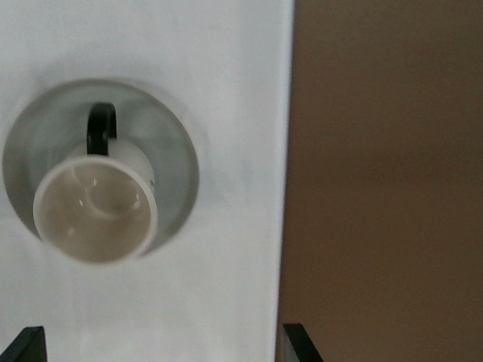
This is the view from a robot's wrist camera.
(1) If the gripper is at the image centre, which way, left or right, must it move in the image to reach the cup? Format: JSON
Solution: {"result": "left"}
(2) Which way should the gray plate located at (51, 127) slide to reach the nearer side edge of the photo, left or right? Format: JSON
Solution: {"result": "left"}
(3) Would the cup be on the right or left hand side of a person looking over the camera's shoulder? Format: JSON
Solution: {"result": "left"}
